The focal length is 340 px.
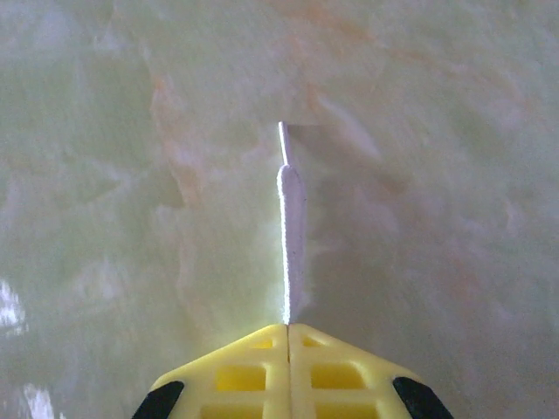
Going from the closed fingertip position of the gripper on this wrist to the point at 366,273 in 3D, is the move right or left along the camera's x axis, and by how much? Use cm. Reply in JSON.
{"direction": "right", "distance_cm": 2.4}

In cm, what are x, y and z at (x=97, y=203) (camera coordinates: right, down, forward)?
(-5.4, -0.2, 9.9)

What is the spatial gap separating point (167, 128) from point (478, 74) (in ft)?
0.389

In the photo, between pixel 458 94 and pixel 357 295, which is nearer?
pixel 357 295

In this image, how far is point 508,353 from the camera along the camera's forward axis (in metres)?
0.106

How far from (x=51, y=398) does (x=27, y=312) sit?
2.3 centimetres

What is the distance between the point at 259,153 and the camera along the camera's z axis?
0.362 feet

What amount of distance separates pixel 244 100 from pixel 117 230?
0.057 meters

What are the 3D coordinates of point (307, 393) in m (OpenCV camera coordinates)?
(0.004, 0.033, 0.060)

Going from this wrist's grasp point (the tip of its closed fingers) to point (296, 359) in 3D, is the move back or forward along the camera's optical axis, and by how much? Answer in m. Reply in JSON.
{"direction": "back", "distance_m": 0.021}

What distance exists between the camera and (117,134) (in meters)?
0.105

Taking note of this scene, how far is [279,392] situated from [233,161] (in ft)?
0.228

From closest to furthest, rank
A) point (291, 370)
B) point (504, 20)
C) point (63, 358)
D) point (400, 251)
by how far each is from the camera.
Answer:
1. point (291, 370)
2. point (63, 358)
3. point (400, 251)
4. point (504, 20)

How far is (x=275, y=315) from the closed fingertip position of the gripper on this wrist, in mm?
9

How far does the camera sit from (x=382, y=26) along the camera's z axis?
0.130m

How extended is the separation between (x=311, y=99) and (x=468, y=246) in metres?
0.073

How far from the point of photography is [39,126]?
0.335 feet

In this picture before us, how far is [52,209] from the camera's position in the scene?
3.81 inches

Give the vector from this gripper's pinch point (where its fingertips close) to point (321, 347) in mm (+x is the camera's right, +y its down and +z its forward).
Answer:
(7, -5, -16)

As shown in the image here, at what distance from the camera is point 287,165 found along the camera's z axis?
0.109m

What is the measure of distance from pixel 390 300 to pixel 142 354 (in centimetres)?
7.3

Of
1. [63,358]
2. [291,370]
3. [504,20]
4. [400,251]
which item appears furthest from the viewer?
[504,20]

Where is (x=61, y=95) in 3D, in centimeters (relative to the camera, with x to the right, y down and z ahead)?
(-6.9, -3.6, 10.5)

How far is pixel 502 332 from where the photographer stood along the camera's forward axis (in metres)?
0.107

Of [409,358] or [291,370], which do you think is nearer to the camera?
[291,370]

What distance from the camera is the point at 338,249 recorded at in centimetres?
10.6
